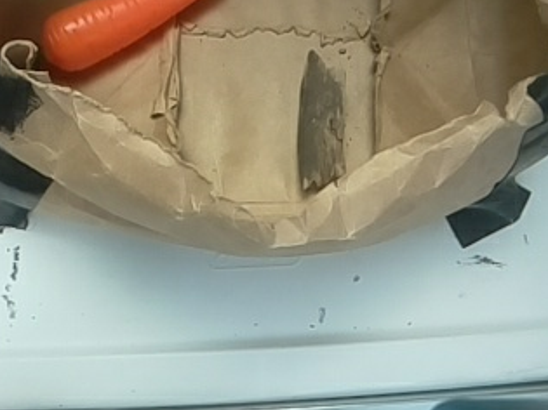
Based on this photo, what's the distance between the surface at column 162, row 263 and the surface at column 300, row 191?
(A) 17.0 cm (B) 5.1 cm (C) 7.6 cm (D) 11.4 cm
C
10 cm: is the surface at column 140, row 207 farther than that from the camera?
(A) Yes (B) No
A
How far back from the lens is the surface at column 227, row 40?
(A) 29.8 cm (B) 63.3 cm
A
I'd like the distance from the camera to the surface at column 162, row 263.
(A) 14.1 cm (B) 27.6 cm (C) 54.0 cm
B
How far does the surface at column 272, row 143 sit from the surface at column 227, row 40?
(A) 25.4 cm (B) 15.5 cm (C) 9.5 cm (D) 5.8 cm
D
